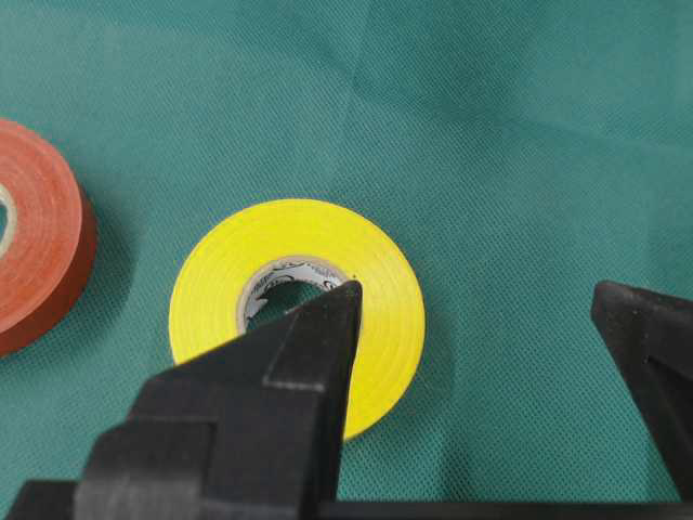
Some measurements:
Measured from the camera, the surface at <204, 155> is 24.5 cm away.
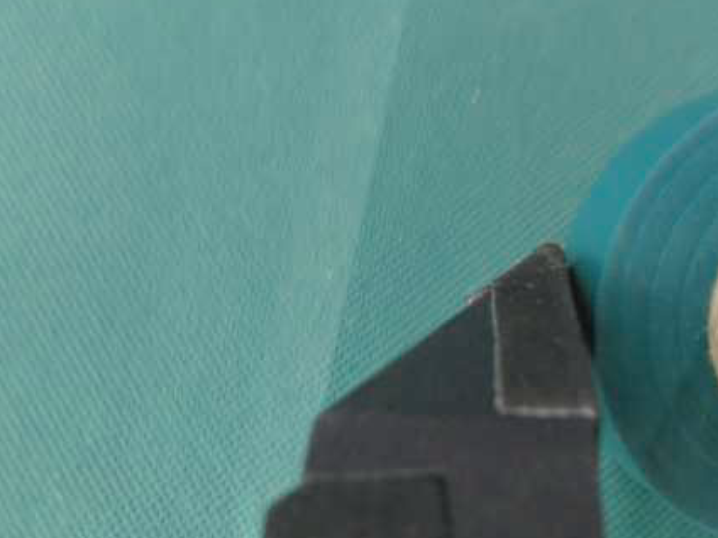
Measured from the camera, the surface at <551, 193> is 19.9 cm away.
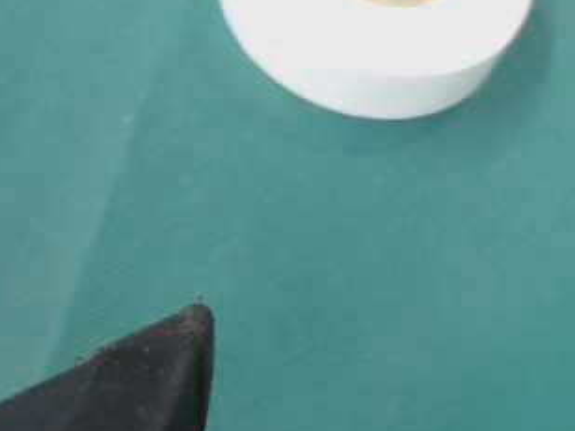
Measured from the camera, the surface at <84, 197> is 27.1 cm away.
